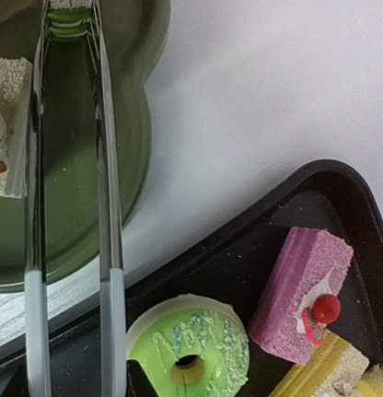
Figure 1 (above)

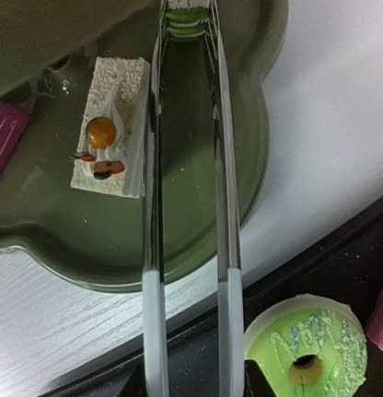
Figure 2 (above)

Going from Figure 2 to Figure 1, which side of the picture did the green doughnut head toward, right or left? left
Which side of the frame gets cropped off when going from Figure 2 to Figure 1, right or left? left
